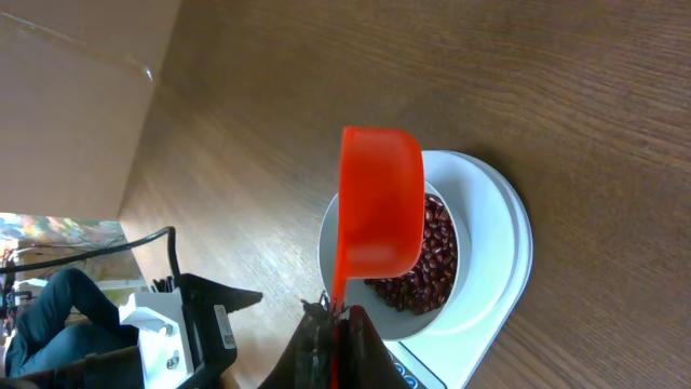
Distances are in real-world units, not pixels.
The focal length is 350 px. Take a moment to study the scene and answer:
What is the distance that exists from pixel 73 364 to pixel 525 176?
35.5cm

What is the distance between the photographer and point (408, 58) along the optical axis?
1.167ft

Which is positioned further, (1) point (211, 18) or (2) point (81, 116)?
(2) point (81, 116)

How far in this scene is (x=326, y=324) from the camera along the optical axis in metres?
0.080

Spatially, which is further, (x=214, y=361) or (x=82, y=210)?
(x=82, y=210)

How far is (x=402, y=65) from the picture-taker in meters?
0.361

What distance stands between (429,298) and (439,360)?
0.055 meters

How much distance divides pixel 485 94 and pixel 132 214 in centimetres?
85.9

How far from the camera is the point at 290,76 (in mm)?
488

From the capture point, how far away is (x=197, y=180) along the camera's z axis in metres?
0.643

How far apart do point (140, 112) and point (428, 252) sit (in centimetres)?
86.5

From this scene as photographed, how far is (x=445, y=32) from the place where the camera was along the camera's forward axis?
1.088 ft

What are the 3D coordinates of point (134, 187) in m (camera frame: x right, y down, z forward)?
(-0.519, -0.016, 0.869)

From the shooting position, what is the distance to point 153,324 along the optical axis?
22.1 centimetres

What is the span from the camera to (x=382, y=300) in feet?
0.942

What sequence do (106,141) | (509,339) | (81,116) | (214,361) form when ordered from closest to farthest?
1. (214,361)
2. (509,339)
3. (81,116)
4. (106,141)

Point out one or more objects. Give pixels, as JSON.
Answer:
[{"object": "scoop", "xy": [380, 202]}]

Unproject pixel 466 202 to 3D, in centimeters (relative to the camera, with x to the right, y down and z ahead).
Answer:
(9.1, 0.6, 25.5)
